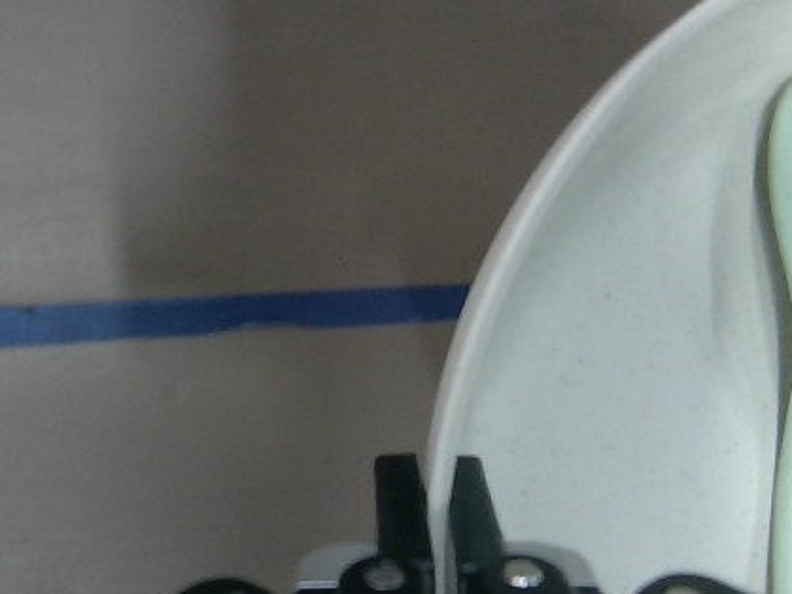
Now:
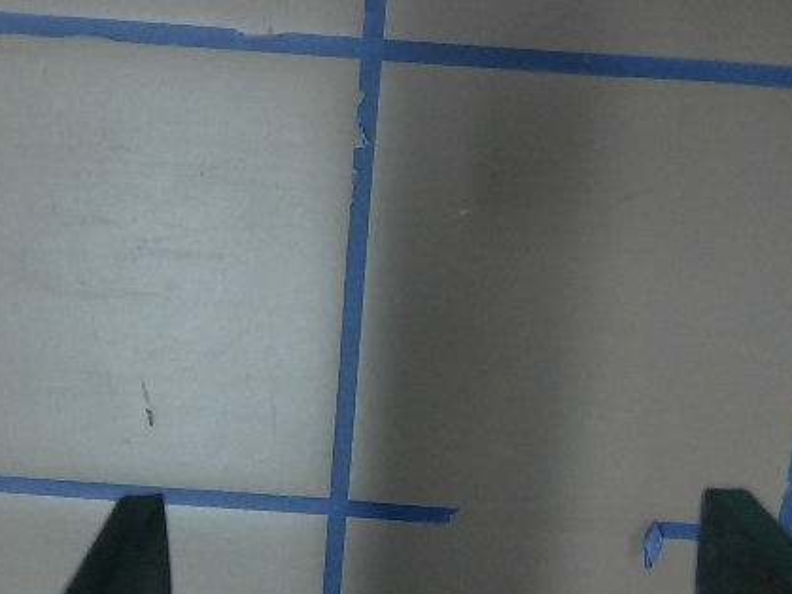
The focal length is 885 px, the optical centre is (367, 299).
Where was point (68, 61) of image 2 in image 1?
[219, 371]
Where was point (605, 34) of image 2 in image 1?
out of view
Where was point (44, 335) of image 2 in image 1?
out of view
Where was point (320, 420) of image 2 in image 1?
out of view
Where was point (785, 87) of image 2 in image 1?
out of view
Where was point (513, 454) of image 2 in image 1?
out of view
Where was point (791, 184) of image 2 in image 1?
out of view
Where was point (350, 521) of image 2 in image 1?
out of view
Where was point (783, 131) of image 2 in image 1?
out of view
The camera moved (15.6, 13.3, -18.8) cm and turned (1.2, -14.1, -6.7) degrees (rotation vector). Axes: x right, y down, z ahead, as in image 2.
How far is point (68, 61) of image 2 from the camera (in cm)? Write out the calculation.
In image 1: (219, 371)
Lens distortion: small
With the camera's turn undone = (219, 371) rotated by (-1.2, 14.1, 6.7) degrees = (429, 384)
Disparity in x = 429 − 68 = 361 px
Pixels from centre = 429 − 367 = 62 px
Depth = (focal length × move right − pixels from centre × move ahead) / disparity = (885 × 15.6 − 62 × (-18.8)) / 361 = (13806 − (-1165.6)) / 361 = 14971.6 / 361 = 41.5 cm
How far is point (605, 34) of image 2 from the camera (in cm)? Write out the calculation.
In image 1: out of view, so can't triangulate
Estimated depth ≈ 40.8 cm
